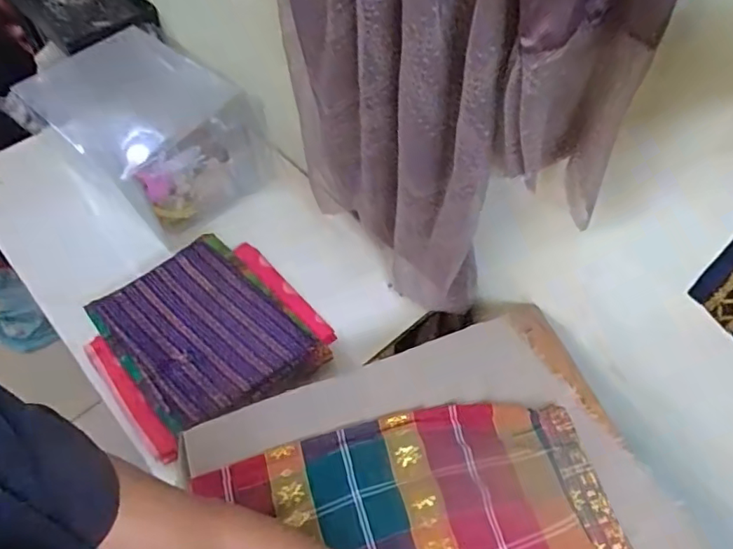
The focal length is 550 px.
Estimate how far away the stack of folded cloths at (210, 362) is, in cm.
82.8
